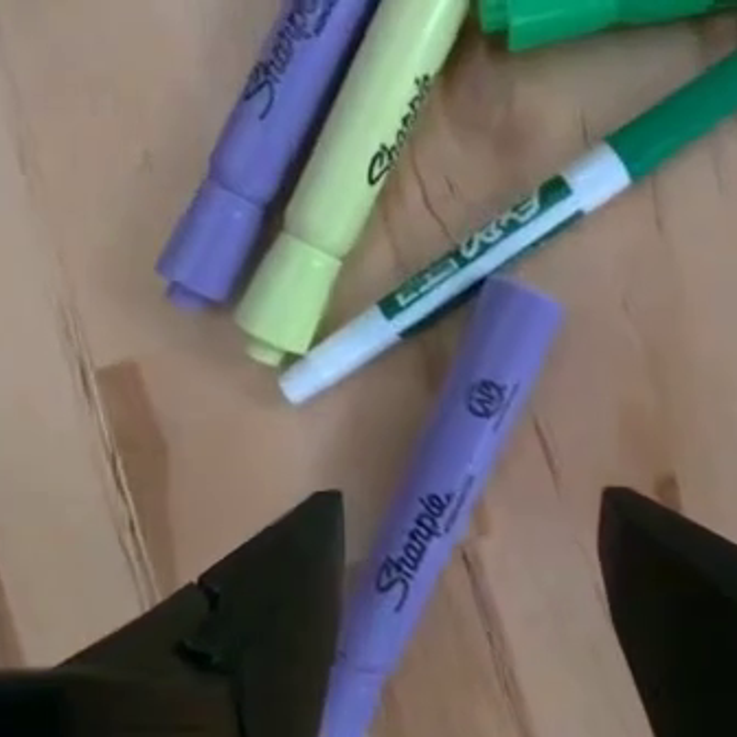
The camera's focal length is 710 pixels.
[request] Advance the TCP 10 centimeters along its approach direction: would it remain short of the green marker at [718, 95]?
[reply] no
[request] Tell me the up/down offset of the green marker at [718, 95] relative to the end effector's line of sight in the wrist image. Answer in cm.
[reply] 6.3 centimeters up
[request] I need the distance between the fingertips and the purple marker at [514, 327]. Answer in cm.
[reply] approx. 5.6 centimeters
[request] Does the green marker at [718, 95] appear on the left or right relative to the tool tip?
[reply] right
